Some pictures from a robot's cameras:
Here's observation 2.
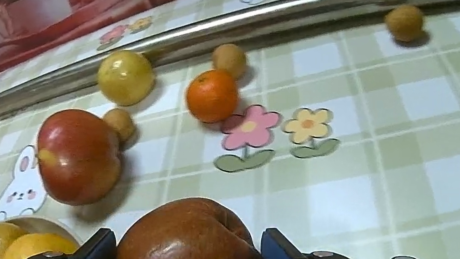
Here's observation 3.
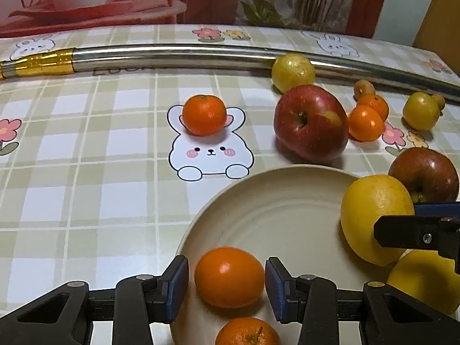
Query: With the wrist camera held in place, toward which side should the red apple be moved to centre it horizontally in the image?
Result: Left.
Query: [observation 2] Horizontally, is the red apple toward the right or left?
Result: Left.
